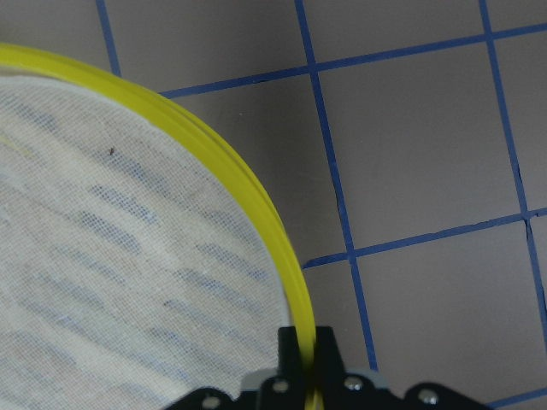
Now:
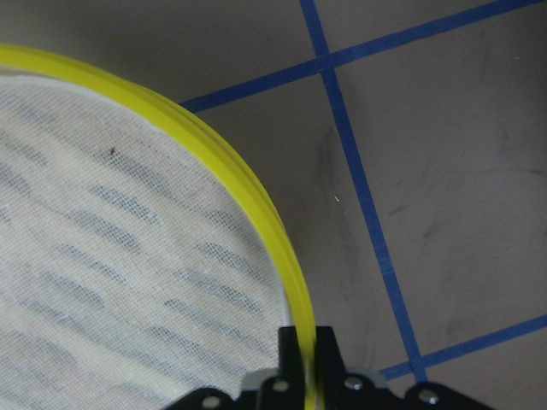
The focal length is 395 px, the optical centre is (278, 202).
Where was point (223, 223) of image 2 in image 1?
moved
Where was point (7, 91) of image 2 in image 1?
moved
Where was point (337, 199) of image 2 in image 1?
hidden
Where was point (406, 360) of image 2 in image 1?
hidden
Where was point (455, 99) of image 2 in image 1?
hidden
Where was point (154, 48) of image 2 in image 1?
hidden
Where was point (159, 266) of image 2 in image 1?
moved
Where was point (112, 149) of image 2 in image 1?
moved
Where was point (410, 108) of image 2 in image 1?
hidden
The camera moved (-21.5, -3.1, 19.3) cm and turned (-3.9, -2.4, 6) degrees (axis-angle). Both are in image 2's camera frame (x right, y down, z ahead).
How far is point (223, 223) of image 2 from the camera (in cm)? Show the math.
Same point in image 1: it moved, so can't triangulate
Depth by eye ≈ 17.6 cm
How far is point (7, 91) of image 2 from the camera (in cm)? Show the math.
Same point in image 1: it moved, so can't triangulate
Depth by eye ≈ 15.6 cm
